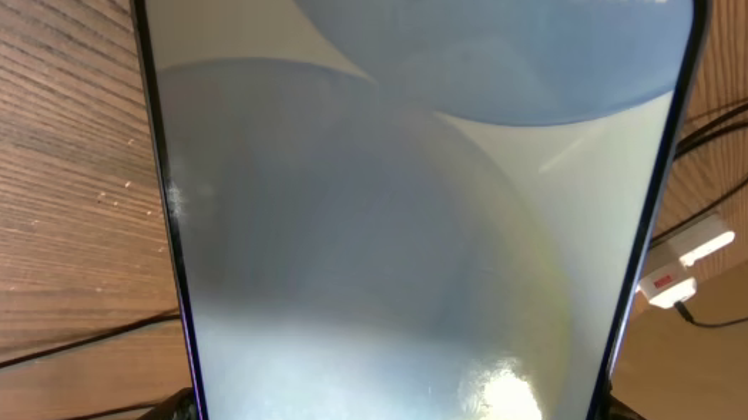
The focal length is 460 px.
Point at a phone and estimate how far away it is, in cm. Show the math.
Position in the image: (416, 138)
Edge pixels: (171, 250), (644, 250)
Size in pixels = 644 - 171 = 473 px
True size ≈ 7.6 cm
Depth = focal length × true size / size in pixels = 460 × 7.6 / 473 = 7.4 cm
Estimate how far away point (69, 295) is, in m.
0.222
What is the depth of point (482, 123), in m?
0.068
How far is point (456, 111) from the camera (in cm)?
6.7
